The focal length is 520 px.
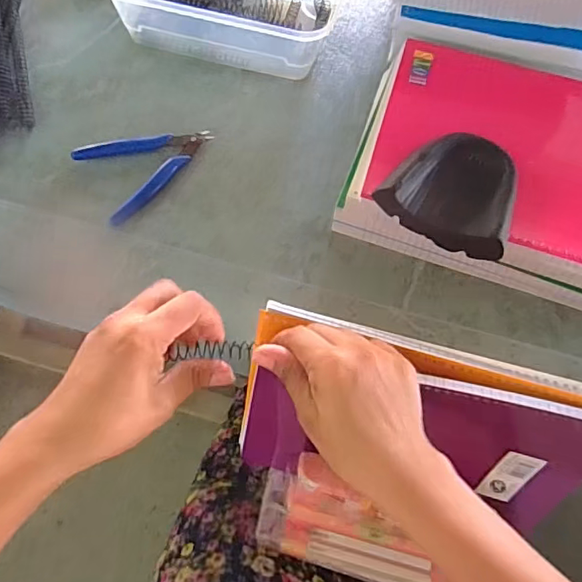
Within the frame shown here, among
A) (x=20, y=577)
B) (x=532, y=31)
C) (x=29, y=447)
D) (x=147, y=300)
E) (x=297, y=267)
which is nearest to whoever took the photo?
(x=29, y=447)

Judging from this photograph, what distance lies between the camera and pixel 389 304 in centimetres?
43.1

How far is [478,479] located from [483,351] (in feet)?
0.349

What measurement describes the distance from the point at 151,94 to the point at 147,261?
0.193 meters

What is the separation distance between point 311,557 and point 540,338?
27.0 cm

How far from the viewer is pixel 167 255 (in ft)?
1.421

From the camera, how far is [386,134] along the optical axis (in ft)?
1.462

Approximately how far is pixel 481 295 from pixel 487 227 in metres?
0.082

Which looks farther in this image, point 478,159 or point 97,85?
point 97,85

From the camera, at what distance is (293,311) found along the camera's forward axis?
1.230 feet

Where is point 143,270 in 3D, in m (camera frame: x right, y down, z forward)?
(-0.123, -0.019, 0.427)

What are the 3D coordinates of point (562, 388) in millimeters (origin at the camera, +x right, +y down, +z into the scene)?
(181, 62, 369)

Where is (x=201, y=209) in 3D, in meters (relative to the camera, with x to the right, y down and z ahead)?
(-0.080, -0.074, 0.449)

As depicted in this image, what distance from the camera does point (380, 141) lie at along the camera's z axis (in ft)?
1.451

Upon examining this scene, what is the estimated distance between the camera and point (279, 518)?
498mm

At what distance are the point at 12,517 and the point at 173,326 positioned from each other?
122mm

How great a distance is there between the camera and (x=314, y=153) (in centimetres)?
48.6

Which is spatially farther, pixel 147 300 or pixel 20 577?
pixel 20 577

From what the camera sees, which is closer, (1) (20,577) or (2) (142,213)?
(2) (142,213)

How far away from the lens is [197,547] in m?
0.496

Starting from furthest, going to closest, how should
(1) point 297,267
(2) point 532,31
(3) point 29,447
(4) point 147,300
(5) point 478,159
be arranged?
(2) point 532,31 → (1) point 297,267 → (5) point 478,159 → (4) point 147,300 → (3) point 29,447

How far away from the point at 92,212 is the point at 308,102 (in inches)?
9.40

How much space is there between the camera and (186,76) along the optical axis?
515 mm
